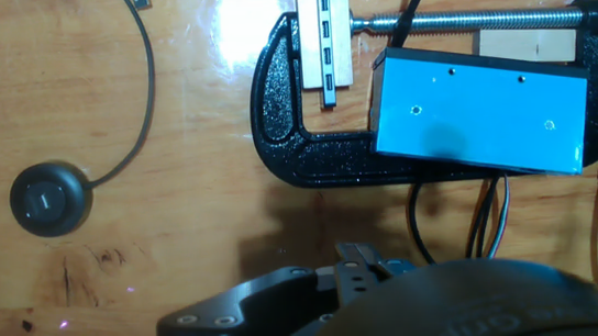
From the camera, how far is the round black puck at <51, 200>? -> The depth of the round black puck at <51, 200> is 39.3 centimetres.
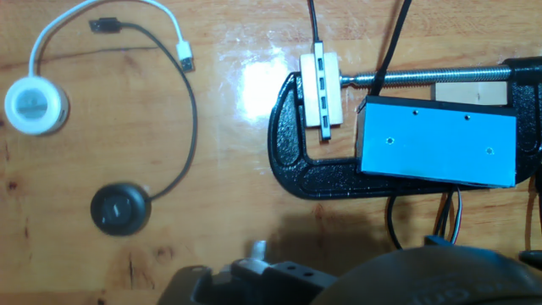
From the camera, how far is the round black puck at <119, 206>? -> The depth of the round black puck at <119, 206> is 40.9 centimetres.
